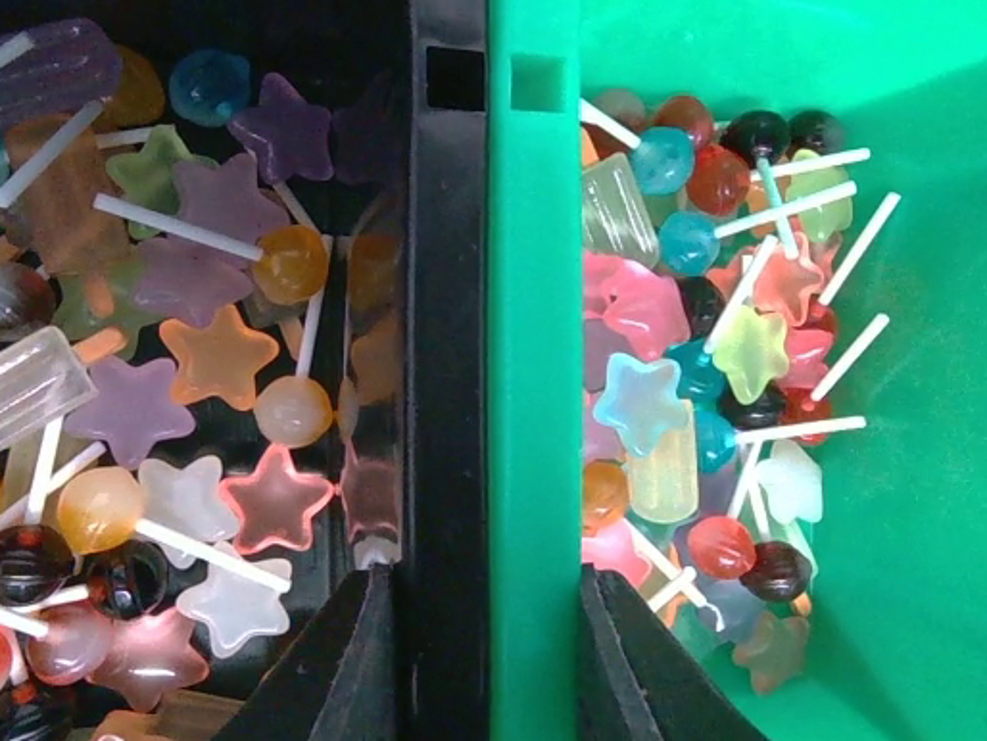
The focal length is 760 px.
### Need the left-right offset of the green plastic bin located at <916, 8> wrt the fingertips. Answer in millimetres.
My estimate is 79 millimetres right.

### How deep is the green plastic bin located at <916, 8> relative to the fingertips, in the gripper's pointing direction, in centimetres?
Looks like 7.8 centimetres.

